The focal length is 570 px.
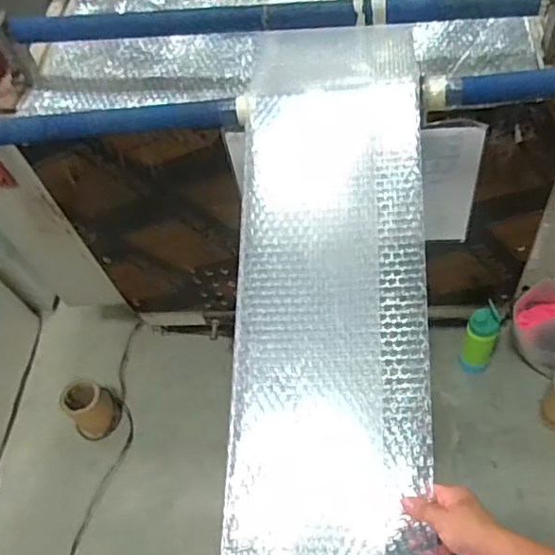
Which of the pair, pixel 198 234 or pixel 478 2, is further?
pixel 198 234

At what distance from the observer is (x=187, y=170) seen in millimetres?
1092

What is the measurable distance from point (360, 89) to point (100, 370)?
1.076 m

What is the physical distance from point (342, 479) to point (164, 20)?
861mm

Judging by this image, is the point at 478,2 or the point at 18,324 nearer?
the point at 478,2

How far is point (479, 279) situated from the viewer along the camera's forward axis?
122.4cm

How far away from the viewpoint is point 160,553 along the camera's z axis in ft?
4.329

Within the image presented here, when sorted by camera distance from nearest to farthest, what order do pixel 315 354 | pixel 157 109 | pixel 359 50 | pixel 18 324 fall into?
1. pixel 315 354
2. pixel 359 50
3. pixel 157 109
4. pixel 18 324

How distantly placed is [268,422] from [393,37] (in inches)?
23.28

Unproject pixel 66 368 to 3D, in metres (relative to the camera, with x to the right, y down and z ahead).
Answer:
(-0.543, 0.243, 1.521)

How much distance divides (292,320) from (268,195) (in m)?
0.164

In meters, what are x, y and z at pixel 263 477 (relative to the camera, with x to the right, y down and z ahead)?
(-0.015, 0.219, 0.600)

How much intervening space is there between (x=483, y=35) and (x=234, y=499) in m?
0.810

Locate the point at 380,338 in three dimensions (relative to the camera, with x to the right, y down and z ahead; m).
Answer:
(0.118, 0.071, 0.631)

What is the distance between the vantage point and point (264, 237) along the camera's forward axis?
703 mm

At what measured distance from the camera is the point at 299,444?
1.985 ft

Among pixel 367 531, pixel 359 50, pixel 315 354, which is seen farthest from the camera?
pixel 359 50

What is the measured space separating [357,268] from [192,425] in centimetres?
92.0

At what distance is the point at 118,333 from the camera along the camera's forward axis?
1.659m

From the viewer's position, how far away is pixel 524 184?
1.002m

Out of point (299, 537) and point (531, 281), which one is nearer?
point (299, 537)

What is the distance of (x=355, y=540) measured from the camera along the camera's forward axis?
21.91 inches

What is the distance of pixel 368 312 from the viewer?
0.645 m
